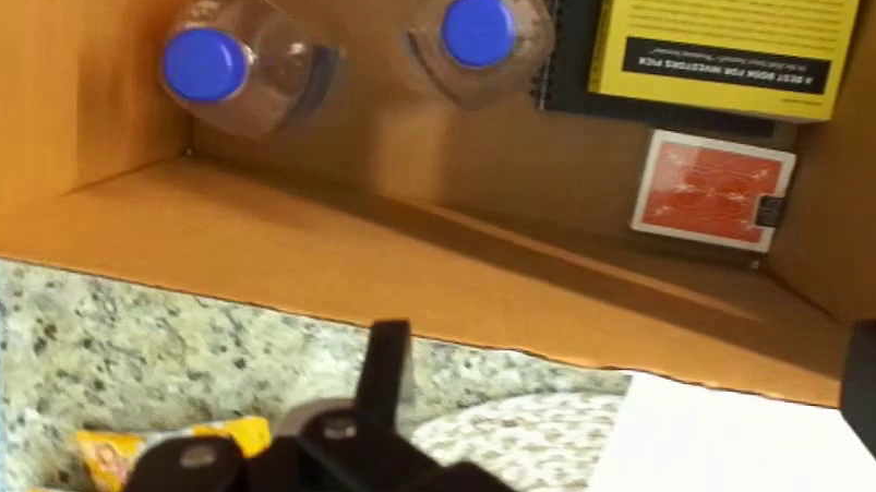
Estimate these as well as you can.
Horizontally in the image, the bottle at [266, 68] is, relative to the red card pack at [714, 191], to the left.
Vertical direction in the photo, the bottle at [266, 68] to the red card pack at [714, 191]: down.
